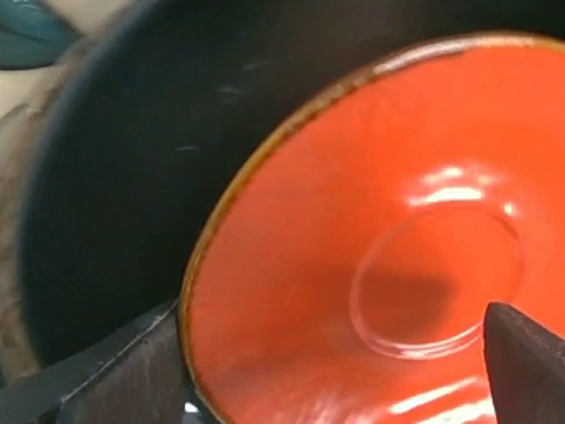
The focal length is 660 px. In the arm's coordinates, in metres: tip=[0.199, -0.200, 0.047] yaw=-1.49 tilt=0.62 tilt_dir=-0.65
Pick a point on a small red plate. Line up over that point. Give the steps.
Small red plate: at (434, 249)
Spot straight below the gripper: (337, 318)
Gap right in the image ≈ 0.019 m
Gap up in the image ≈ 0.017 m
Image right, in the arm's axes = (cos(yaw), sin(yaw)) = (cos(-1.49), sin(-1.49)) = (0.081, -0.997)
Image up, in the arm's axes = (-sin(yaw), cos(yaw)) = (0.997, 0.081)
Move = gap right · image right + gap up · image up = 0.019 · (0.081, -0.997) + 0.017 · (0.997, 0.081) = (0.018, -0.018) m
Target = tip + move = (0.199, -0.200) + (0.018, -0.018) = (0.217, -0.218) m
Distance to move = √(0.018² + (-0.018)²) = 0.025 m
Already lined up (within 0.02 m)? 0.025 ≥ 0.02, so no
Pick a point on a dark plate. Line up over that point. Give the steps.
Dark plate: at (239, 49)
Spot straight below the gripper: (337, 318)
Gap right in the image ≈ -0.019 m
Gap up in the image ≈ 0.060 m
Image right, in the arm's axes = (cos(yaw), sin(yaw)) = (cos(-1.49), sin(-1.49)) = (0.081, -0.997)
Image up, in the arm's axes = (-sin(yaw), cos(yaw)) = (0.997, 0.081)
Move = gap right · image right + gap up · image up = -0.019 · (0.081, -0.997) + 0.060 · (0.997, 0.081) = (0.058, 0.024) m
Target = tip + move = (0.199, -0.200) + (0.058, 0.024) = (0.257, -0.176) m
Distance to move = √(0.058² + 0.024²) = 0.063 m
Already lined up (within 0.02 m)? 0.063 ≥ 0.02, so no
